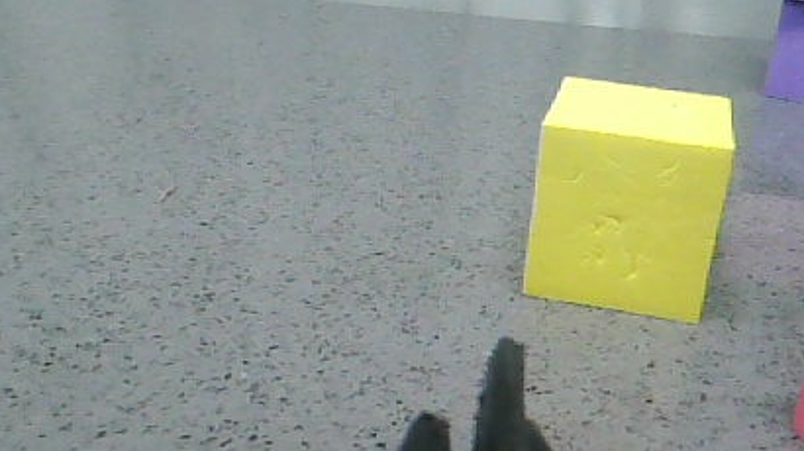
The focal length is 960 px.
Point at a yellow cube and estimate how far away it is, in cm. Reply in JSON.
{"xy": [632, 179], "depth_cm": 30.4}
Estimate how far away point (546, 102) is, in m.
0.542
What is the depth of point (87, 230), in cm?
34.8
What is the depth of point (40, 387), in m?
0.260
